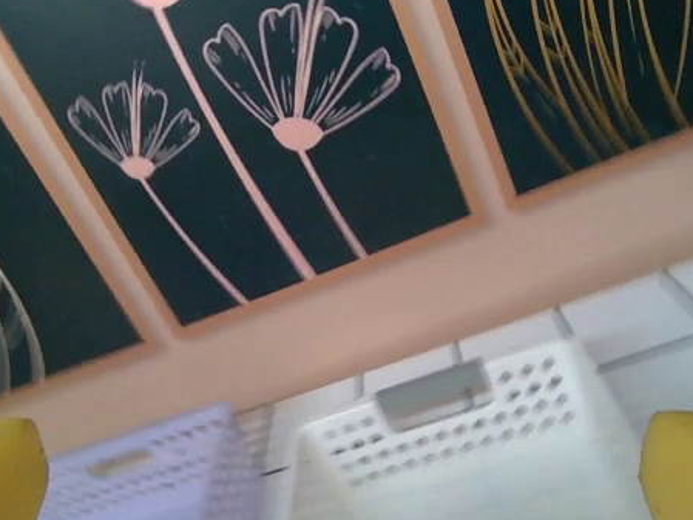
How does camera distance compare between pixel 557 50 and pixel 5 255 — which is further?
pixel 5 255

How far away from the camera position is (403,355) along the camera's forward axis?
618mm

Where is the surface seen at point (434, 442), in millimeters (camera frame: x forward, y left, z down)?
(448, -63, 130)

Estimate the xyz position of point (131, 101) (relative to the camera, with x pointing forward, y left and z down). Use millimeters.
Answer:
(516, 186, -138)

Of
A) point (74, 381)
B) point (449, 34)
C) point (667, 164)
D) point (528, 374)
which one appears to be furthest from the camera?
point (74, 381)

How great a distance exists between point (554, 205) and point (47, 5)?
47.2 cm

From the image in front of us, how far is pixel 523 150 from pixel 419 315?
0.614 ft

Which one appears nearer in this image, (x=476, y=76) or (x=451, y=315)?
(x=476, y=76)

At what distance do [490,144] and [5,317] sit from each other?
0.505 meters

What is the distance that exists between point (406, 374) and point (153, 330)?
0.841 ft

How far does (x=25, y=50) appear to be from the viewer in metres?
0.496

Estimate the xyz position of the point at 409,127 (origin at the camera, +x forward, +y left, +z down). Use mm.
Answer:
(527, -55, -116)

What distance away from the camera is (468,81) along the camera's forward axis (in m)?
0.510

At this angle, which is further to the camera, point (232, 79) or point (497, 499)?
point (232, 79)

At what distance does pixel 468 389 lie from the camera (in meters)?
0.431

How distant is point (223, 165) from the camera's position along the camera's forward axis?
21.34 inches

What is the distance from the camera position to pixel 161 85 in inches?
20.10

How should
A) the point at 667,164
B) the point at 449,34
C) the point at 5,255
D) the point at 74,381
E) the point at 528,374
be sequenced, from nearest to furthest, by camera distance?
the point at 528,374, the point at 449,34, the point at 667,164, the point at 5,255, the point at 74,381

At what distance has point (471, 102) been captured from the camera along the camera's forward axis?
518 millimetres

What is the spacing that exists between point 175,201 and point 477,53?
298 mm

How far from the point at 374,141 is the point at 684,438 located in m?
0.466

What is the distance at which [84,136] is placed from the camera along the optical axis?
52.9cm

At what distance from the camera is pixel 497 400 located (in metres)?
0.433
